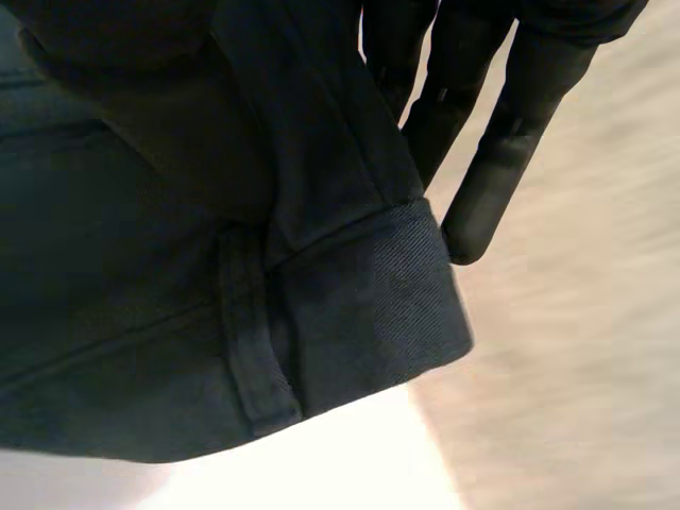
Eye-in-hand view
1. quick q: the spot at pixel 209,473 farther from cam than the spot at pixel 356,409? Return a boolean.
False
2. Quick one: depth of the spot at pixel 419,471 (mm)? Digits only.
512
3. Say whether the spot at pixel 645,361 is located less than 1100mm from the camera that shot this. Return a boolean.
True
